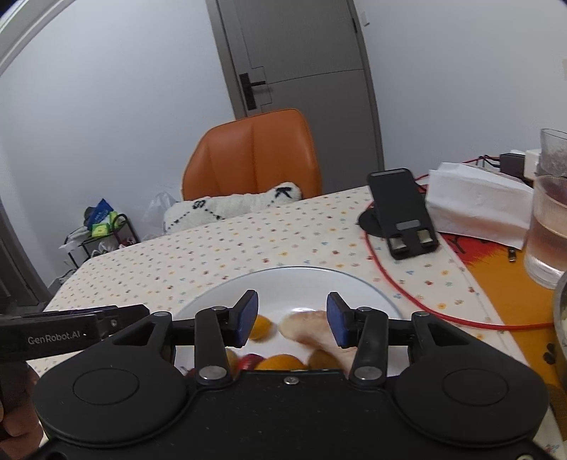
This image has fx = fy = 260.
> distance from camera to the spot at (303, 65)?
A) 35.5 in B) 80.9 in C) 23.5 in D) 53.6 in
D
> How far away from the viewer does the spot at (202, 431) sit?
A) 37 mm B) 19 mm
A
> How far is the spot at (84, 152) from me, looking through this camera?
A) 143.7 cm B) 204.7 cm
A
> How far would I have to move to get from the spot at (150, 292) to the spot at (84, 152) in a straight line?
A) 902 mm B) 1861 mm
B
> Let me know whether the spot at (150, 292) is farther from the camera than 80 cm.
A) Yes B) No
B
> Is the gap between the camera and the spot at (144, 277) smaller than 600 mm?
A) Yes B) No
A
